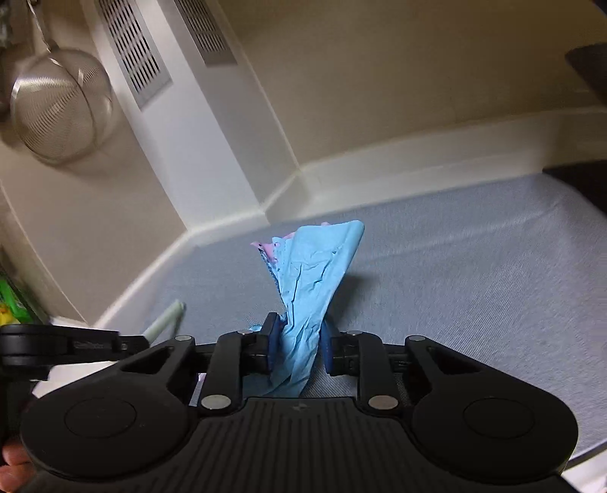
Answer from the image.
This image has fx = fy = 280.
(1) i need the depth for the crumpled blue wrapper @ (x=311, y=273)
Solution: roughly 15.3 cm
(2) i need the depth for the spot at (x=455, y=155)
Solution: roughly 36.0 cm
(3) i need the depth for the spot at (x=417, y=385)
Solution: roughly 7.0 cm
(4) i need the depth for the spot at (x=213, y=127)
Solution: roughly 32.3 cm
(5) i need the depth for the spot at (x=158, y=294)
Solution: roughly 34.9 cm
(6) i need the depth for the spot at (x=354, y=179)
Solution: roughly 43.9 cm
